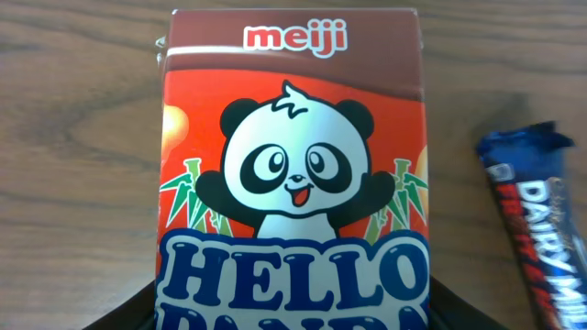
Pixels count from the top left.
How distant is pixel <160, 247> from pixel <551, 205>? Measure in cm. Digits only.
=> 15.8
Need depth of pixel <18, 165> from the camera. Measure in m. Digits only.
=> 0.143
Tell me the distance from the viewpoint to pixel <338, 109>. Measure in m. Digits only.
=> 0.064
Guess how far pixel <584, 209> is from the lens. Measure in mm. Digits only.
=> 156
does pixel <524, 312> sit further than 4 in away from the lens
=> yes
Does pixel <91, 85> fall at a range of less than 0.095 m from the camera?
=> no
